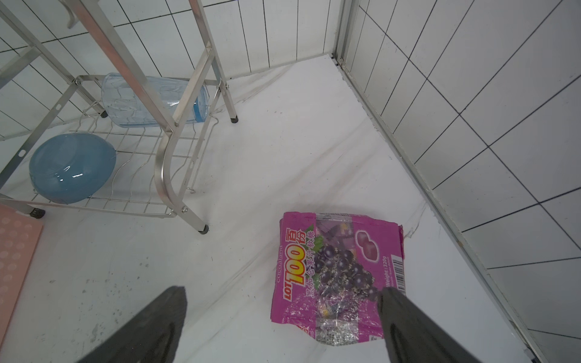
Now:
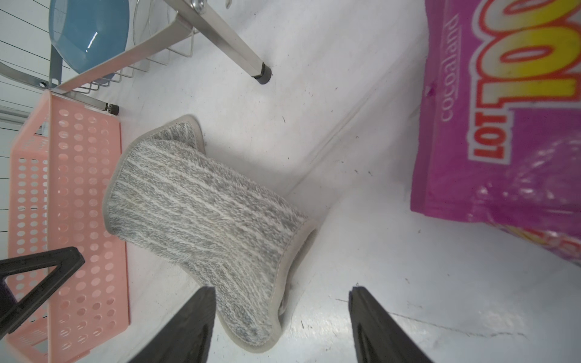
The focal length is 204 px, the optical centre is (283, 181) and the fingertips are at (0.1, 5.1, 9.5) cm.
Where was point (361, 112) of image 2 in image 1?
[253, 263]
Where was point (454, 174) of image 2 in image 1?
[280, 303]
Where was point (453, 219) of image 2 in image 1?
[279, 322]
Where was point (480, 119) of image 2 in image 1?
[285, 284]
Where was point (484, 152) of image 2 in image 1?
[286, 296]
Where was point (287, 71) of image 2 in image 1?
[218, 231]
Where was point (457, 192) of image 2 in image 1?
[280, 311]
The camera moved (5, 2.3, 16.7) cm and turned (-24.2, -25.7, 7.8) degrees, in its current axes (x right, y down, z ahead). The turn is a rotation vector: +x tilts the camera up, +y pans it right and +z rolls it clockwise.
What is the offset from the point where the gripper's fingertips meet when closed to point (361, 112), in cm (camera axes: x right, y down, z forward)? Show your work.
Match in image 1: (253, 263)
Lens distortion: small, but non-square pixels can throw off triangulation
Depth ≈ 15.2 cm
Right of the camera ≈ 5.8 cm
Down from the camera ≈ -4.8 cm
Offset = (right, down, depth) - fingertips = (5.8, -4.8, 15.2) - (0.1, 5.1, 9.5) = (5.7, -9.9, 5.7) cm
Between the fingers? no
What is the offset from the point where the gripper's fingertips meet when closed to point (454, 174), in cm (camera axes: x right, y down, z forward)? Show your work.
Match in image 1: (280, 303)
Lens distortion: small
Corrected for the turn = (280, 303) rotated by (24.2, 25.7, -7.8) degrees = (383, 204)
Shift in x = 383 - 454 = -71 px
Pixels from centre = 383 - 283 = 100 px
Depth = (focal length · move right - pixels from centre · move ahead) / shift = (204 · 5 - 100 · 16.7) / (-71) = (1020 - 1670) / (-71) = -650 / (-71) = 9.2 cm
Right of the camera = (x - centre x) · depth / focal length = (454 - 283) · 9.2 / 204 = 7.7 cm
Down from the camera = (y - centre y) · depth / focal length = (174 - 181) · 9.2 / 204 = -0.3 cm
Offset = (right, down, depth) - fingertips = (7.7, -0.3, 9.2) - (0.1, 5.1, 9.5) = (7.6, -5.4, -0.3) cm
Between the fingers? no
